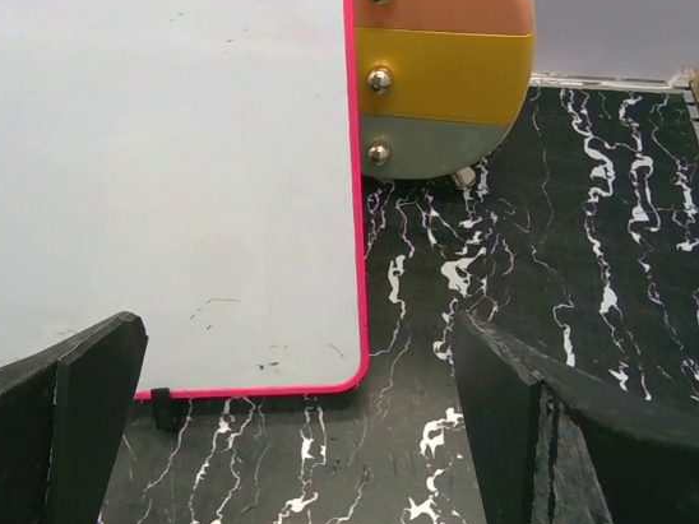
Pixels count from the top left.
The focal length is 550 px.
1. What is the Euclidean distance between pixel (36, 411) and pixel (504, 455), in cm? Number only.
8.5
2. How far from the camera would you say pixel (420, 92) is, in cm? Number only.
45.3
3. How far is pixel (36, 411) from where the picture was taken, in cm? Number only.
8.7
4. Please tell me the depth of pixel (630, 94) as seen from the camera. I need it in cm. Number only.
63.4
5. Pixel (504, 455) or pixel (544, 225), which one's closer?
pixel (504, 455)
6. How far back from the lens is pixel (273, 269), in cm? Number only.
37.6
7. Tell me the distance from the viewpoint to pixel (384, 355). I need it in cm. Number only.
44.5
